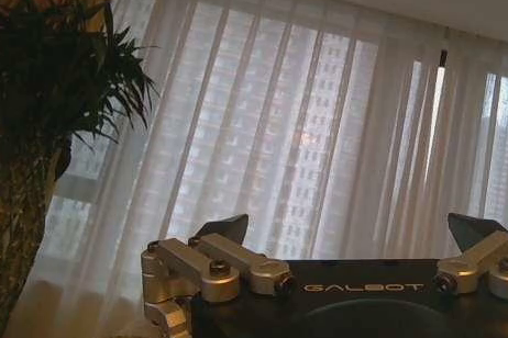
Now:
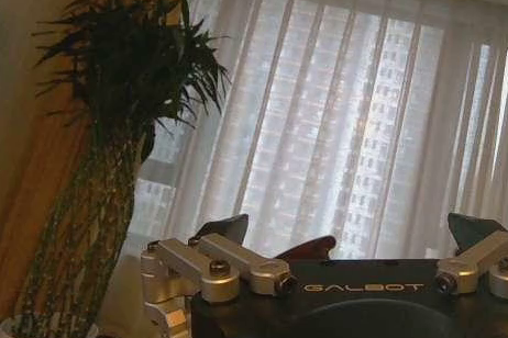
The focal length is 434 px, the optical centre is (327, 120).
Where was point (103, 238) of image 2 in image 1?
[5, 265]
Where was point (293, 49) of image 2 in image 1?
[228, 60]
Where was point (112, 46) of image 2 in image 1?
[22, 53]
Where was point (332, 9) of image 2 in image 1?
[268, 21]
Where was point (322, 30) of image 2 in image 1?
[258, 41]
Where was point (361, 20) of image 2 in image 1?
[297, 33]
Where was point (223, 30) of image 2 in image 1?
[152, 39]
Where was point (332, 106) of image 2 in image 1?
[271, 118]
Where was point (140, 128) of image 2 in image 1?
[53, 143]
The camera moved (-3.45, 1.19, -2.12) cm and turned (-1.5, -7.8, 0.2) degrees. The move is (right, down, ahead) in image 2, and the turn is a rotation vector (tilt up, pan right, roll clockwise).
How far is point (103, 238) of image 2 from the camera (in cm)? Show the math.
Same point in image 1: (5, 265)
Lens distortion: small
With the camera's turn undone = (5, 265) rotated by (1.5, 7.8, -0.2) degrees = (91, 242)
Shift in x = 91 - 103 = -12 px
Pixels from centre = 91 - 327 = -236 px
Depth = (focal length × move right - pixels from centre × move ahead) / shift = (434 × (-3.45) - (-236) × (-2.12)) / (-12) = (-1497.3 - 500.32) / (-12) = -1997.62 / (-12) = 166.5 cm
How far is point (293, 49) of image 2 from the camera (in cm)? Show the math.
Same point in image 1: (228, 60)
Lens distortion: small
With the camera's turn undone = (228, 60) rotated by (1.5, 7.8, -0.2) degrees = (288, 50)
Shift in x = 288 - 293 = -5 px, too small to triangulate
Depth ≈ 250.7 cm
